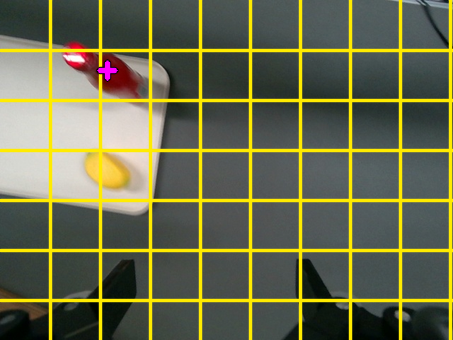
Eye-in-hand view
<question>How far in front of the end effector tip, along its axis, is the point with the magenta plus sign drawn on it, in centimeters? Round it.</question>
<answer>20 centimeters</answer>
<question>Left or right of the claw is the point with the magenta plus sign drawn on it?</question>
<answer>left</answer>
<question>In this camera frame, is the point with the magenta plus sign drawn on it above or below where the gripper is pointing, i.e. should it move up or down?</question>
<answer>up</answer>
